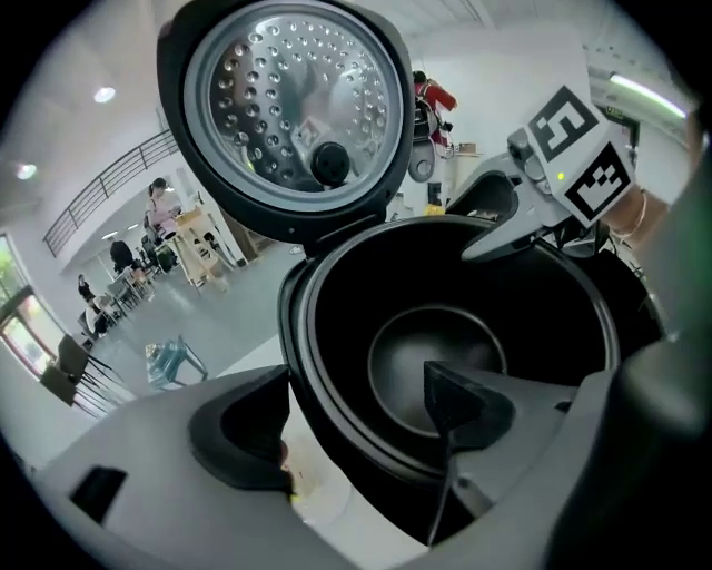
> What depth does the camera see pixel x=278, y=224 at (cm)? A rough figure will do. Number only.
14
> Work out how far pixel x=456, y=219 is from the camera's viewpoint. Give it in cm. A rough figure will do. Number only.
17
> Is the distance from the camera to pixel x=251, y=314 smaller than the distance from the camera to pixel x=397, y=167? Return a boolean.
false
